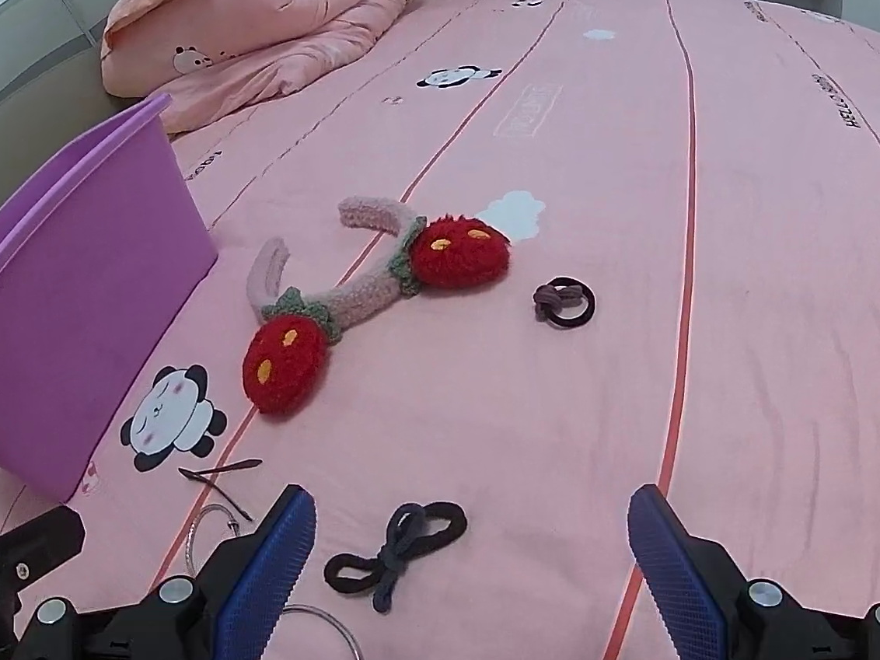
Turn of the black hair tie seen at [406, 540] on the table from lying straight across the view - 31°
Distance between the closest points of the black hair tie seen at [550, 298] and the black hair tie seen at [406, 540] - 13 centimeters
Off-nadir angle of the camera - 44°
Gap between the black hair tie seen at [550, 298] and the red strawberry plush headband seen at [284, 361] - 3 centimeters
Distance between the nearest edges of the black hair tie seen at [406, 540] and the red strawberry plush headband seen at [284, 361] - 10 centimeters
